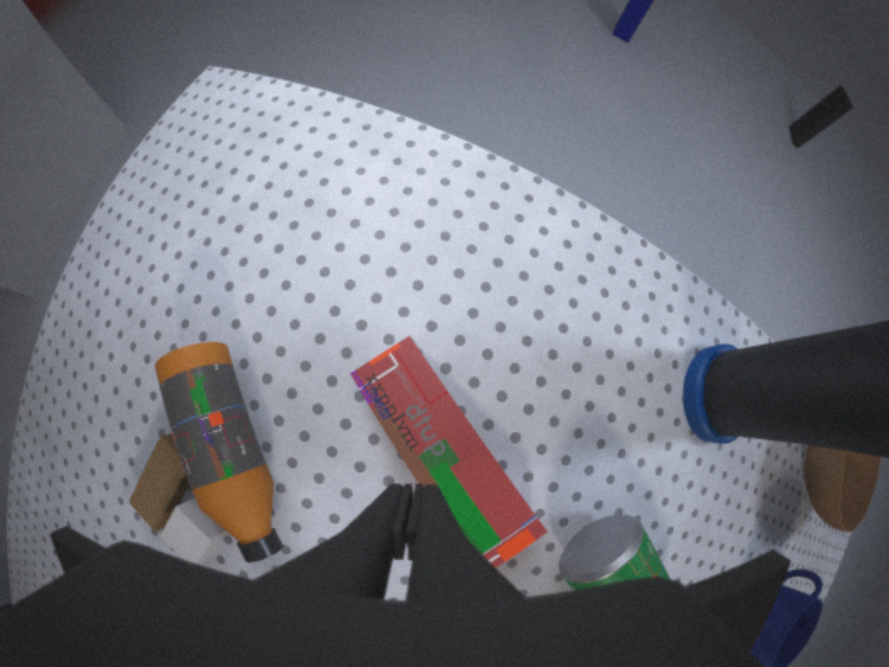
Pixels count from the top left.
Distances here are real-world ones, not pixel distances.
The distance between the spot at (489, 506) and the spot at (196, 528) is 20 centimeters.
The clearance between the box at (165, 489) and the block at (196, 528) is 1 centimeter.
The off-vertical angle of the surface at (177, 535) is 90 degrees.
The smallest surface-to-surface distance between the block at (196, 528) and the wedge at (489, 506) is 15 centimeters.
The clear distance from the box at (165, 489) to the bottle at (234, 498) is 1 centimeter.
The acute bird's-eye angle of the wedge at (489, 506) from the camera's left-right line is 56 degrees.
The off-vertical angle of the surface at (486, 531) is 78 degrees.
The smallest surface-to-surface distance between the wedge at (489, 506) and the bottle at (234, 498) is 8 centimeters.
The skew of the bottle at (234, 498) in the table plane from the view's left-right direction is 68 degrees.
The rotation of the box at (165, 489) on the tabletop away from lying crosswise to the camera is 55 degrees.
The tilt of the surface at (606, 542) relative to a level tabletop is 90 degrees.
